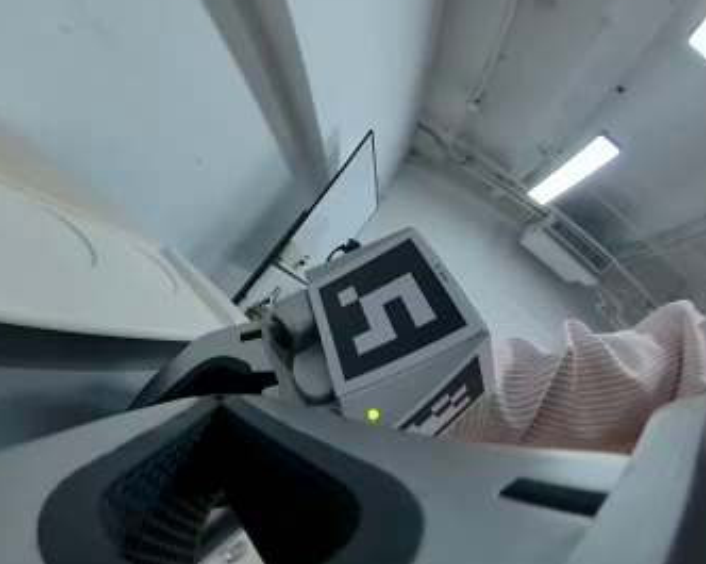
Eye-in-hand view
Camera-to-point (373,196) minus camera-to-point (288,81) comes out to 1.290 m.
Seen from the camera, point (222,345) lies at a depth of 0.185 m.
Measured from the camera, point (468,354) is 0.125 m away.
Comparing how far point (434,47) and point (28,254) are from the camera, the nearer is point (28,254).
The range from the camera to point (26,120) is 0.379 m.
